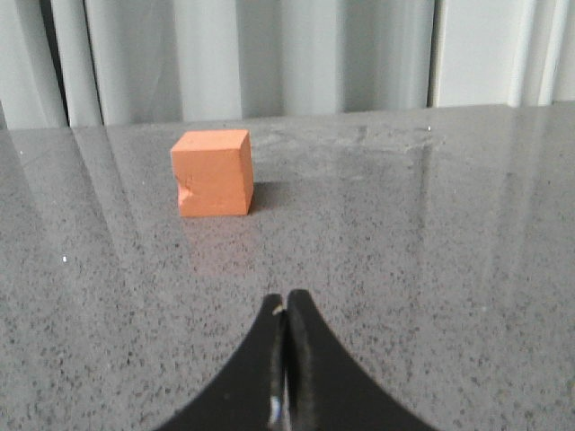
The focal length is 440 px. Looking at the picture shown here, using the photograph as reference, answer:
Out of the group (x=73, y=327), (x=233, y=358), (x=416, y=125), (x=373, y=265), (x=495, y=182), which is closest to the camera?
(x=233, y=358)

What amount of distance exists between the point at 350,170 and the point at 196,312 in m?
0.270

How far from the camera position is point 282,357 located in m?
0.084

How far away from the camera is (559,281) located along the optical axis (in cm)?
27.8

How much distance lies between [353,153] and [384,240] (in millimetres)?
215

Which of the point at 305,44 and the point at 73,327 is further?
the point at 305,44

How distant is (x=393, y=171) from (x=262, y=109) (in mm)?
321

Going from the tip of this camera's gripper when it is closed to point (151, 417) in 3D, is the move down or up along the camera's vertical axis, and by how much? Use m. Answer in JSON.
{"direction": "down", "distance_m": 0.064}

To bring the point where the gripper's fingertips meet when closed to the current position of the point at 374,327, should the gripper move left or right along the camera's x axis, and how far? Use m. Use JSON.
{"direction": "right", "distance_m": 0.047}

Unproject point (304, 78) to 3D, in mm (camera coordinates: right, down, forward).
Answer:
(31, -201, 703)

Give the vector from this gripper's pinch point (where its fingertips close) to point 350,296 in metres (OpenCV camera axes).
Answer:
(0.038, 0.025, 0.157)

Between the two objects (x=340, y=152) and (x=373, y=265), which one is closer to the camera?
(x=373, y=265)

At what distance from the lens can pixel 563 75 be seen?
2.239ft

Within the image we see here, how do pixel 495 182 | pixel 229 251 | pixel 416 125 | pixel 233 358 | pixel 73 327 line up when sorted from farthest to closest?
pixel 416 125, pixel 495 182, pixel 229 251, pixel 73 327, pixel 233 358

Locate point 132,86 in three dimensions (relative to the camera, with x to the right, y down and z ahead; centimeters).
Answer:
(-24.2, -18.9, 70.8)

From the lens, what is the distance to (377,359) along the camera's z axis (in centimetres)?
22.6

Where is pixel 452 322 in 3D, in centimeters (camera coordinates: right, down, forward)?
(9.3, 6.6, 24.8)

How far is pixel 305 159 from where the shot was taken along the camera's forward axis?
1.720 ft

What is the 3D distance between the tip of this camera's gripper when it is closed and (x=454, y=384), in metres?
0.131

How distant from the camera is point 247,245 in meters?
0.341

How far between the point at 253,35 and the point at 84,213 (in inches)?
15.58

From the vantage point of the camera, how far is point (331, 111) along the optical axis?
726mm

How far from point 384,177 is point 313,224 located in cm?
12.8

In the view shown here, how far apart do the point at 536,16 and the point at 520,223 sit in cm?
43.7

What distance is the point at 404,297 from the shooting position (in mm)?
271

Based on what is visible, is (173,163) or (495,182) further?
(495,182)

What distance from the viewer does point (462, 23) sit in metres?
0.656
